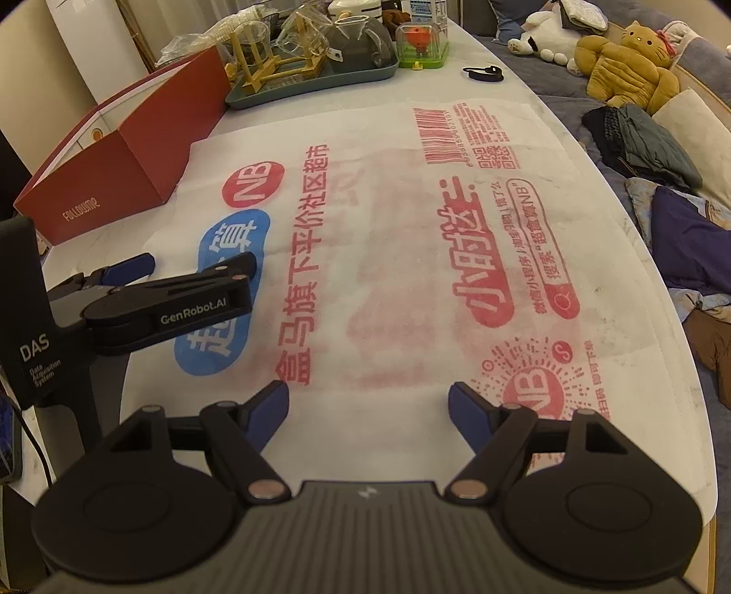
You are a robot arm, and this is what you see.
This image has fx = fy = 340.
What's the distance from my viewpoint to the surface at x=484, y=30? 122.8cm
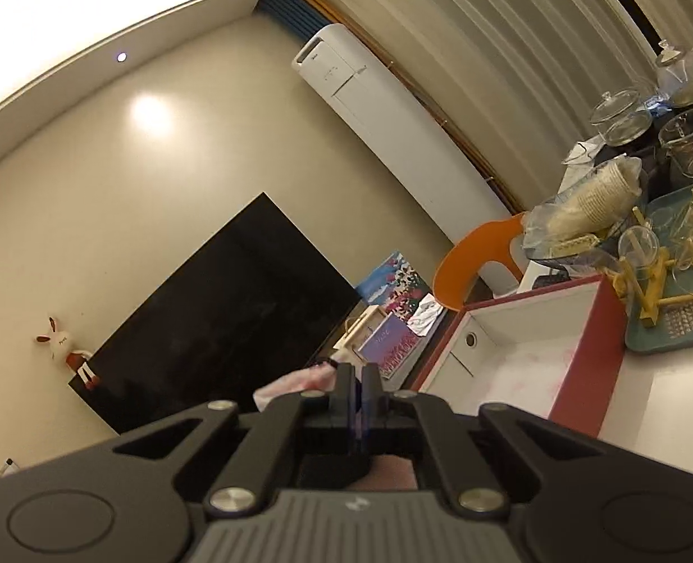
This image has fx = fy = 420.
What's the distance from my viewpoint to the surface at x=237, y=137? 197.1cm
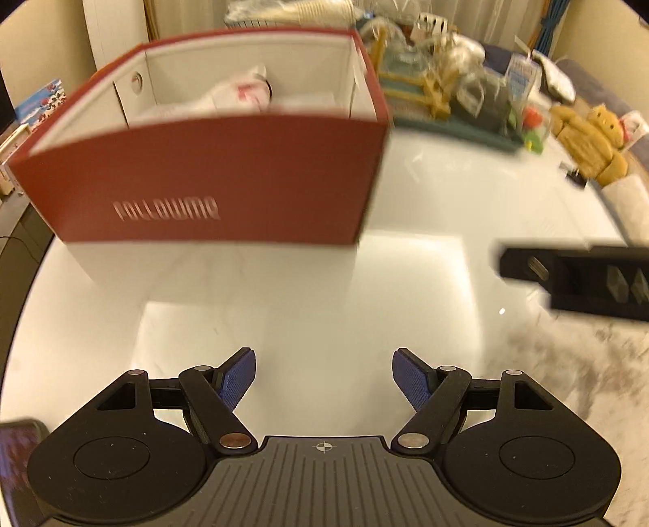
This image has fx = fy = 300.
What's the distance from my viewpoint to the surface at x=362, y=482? 4.7cm
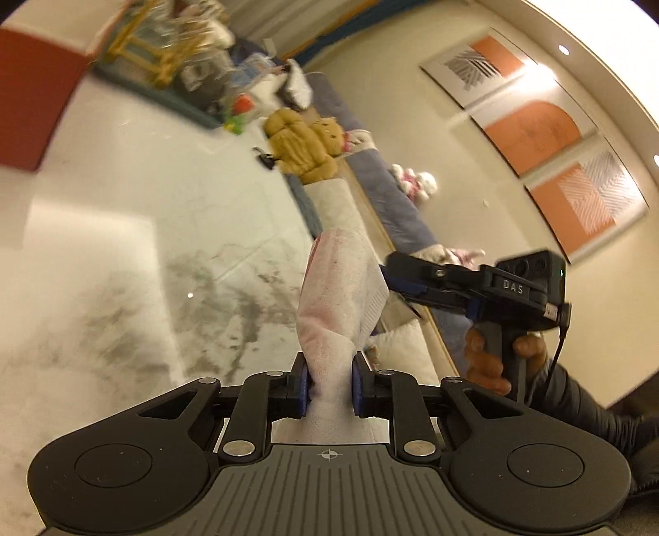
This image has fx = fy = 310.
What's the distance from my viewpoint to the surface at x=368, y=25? 167.4cm
